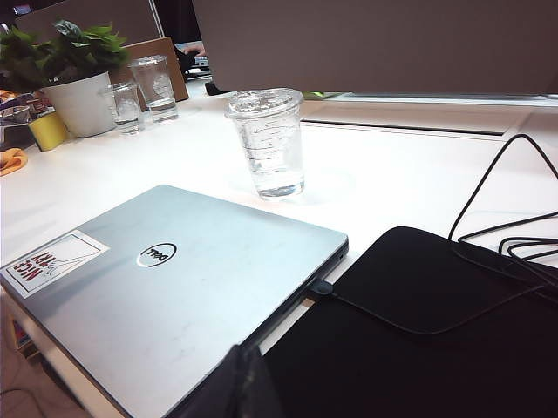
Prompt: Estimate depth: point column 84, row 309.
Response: around 14 in

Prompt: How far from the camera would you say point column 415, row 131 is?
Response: around 24 in

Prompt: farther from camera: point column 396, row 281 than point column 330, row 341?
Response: yep

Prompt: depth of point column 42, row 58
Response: around 34 in

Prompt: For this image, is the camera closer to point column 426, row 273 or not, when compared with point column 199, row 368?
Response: nope

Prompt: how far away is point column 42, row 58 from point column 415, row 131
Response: around 31 in

